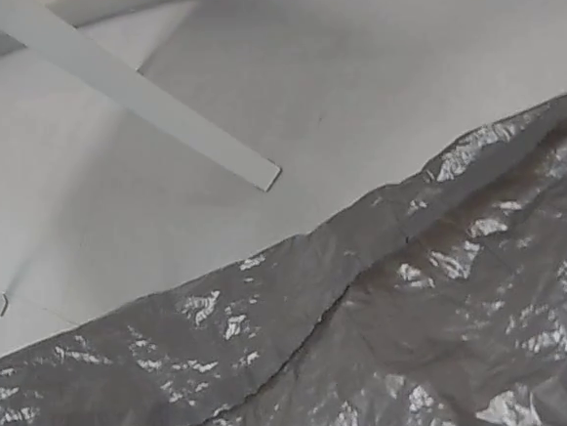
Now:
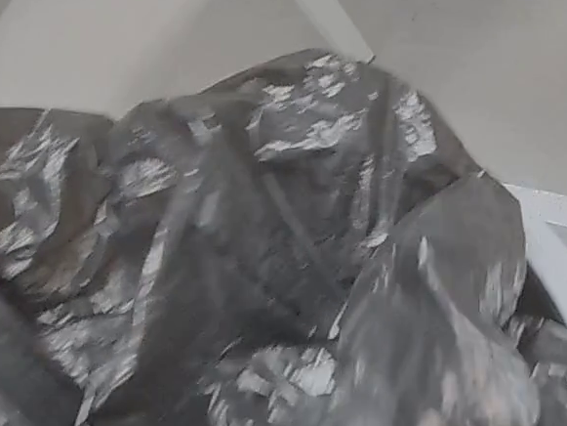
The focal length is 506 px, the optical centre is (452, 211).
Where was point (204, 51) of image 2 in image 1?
[124, 171]
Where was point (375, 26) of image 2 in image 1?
[280, 134]
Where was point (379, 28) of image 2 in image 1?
[284, 135]
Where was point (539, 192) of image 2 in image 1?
hidden
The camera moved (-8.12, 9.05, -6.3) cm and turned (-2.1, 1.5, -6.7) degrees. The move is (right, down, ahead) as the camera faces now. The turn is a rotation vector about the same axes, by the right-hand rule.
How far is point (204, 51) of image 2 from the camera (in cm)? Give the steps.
In image 1: (124, 171)
Lens distortion: too large to triangulate
Depth by eye ≈ 59.6 cm
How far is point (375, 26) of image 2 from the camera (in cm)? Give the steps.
In image 1: (280, 134)
Lens distortion: too large to triangulate
Depth by eye ≈ 52.9 cm
